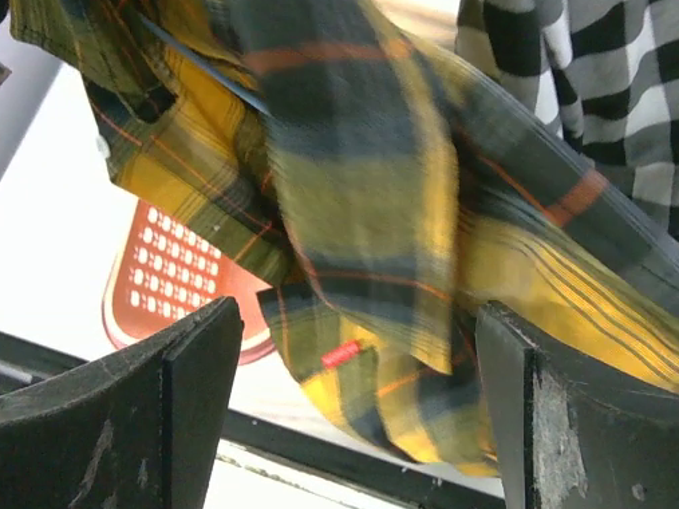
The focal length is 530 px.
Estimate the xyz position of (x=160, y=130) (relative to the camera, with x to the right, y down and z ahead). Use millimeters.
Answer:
(-88, -61, 265)

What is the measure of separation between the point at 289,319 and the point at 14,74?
841mm

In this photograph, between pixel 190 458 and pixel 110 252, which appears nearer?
pixel 190 458

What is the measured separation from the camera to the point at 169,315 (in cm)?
56.7

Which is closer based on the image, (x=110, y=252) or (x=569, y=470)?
(x=569, y=470)

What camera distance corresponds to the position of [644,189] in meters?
0.477

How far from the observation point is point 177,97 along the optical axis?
10.05 inches

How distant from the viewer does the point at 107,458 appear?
7.7cm

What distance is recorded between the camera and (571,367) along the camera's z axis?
0.088 m

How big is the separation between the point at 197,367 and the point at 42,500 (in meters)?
0.050

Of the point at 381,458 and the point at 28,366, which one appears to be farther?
the point at 28,366

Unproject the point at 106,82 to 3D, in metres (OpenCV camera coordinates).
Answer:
(-0.101, -0.075, 0.234)

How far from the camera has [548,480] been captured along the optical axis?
0.275 feet

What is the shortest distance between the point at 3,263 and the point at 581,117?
0.799 m

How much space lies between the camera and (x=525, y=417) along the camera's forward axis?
9.5cm

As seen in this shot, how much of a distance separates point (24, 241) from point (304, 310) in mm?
658

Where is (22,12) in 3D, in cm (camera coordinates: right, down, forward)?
(-12.5, -9.5, 21.3)

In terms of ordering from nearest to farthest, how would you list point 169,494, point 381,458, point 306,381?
1. point 169,494
2. point 306,381
3. point 381,458

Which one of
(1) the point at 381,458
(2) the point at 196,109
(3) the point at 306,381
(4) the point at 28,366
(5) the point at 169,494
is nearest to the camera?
(5) the point at 169,494

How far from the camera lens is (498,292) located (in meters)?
0.167

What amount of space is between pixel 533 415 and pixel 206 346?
0.070 m

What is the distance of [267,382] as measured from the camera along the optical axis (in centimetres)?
61.4

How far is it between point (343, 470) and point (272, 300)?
1.008 ft
